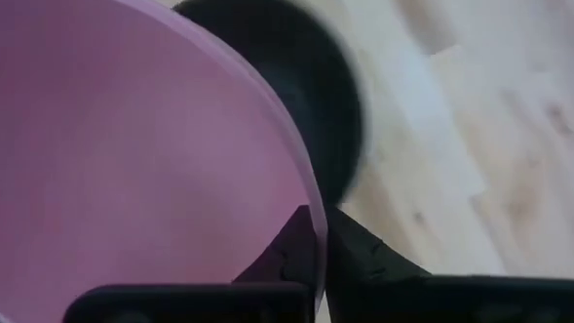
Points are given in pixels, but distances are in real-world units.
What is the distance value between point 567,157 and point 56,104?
408 mm

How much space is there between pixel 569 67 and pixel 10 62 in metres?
0.420

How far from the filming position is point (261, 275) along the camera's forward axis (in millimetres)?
60

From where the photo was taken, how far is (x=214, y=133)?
0.118 m

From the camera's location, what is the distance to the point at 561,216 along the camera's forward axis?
0.312m

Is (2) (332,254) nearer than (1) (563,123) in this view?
Yes

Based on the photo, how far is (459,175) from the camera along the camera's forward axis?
0.330 m

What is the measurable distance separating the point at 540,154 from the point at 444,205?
101 millimetres

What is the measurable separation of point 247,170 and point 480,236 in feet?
1.016

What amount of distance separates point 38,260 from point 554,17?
17.39 inches

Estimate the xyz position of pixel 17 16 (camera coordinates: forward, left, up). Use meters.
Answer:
(0.107, 0.094, 0.050)

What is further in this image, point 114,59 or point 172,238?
point 172,238

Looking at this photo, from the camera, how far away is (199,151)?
125 millimetres

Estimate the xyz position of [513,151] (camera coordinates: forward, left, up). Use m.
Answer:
(0.318, -0.226, 0.010)

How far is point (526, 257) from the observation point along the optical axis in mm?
321

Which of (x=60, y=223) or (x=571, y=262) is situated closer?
(x=60, y=223)

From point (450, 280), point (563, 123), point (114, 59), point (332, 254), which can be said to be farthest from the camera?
point (563, 123)

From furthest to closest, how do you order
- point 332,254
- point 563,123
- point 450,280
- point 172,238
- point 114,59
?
1. point 563,123
2. point 172,238
3. point 114,59
4. point 332,254
5. point 450,280

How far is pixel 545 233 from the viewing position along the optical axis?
1.037ft

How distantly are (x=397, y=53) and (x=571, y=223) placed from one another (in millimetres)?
239

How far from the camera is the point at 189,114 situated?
0.117 meters

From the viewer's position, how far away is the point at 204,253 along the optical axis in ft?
0.454

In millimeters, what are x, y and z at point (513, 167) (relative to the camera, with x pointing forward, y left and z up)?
(319, -226, -6)
